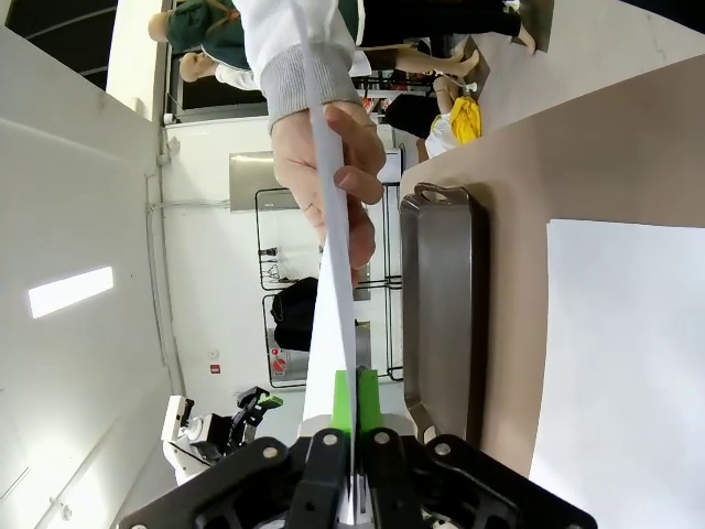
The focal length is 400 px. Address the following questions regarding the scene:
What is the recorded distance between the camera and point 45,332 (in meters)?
1.855

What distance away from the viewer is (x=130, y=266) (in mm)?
3234

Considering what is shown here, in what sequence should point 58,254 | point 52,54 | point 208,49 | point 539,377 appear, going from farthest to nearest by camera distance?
point 52,54
point 58,254
point 208,49
point 539,377

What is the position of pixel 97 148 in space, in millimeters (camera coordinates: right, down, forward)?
(-2015, -994, 2551)

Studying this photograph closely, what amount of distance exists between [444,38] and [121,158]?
9.255 ft

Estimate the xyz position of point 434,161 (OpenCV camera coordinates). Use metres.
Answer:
(0.117, -0.165, 0.556)

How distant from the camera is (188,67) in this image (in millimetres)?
1858

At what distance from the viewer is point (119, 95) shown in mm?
3511

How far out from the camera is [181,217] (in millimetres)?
4018

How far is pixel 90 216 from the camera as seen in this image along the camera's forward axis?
2.522m

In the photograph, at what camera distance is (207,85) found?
393.9 centimetres

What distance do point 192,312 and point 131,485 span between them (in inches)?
81.80

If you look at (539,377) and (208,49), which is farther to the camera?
(208,49)

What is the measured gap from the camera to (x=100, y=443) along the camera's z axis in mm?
2267

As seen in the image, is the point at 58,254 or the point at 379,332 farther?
the point at 379,332

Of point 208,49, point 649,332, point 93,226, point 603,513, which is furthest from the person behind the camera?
point 93,226

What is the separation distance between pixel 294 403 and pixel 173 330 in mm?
1662

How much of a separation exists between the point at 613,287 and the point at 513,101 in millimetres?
1676

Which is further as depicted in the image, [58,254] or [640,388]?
[58,254]

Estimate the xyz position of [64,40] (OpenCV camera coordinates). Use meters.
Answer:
(-3.312, -2.681, 3.060)

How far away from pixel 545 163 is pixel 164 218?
4.363m

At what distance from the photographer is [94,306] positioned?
2.525 metres

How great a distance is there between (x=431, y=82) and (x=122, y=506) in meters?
3.898
